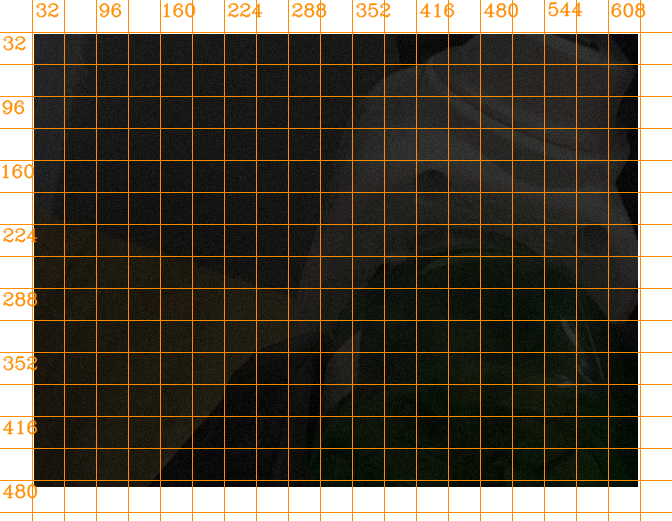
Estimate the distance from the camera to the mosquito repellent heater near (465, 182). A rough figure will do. roughly 0.10 m
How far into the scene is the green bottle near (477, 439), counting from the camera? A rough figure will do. roughly 0.07 m
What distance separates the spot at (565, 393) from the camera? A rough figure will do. roughly 0.07 m
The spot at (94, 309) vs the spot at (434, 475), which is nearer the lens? the spot at (434, 475)
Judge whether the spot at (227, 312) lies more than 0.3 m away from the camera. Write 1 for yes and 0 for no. 1
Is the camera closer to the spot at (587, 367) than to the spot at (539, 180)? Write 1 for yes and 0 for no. 1
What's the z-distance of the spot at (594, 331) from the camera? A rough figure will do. roughly 0.08 m
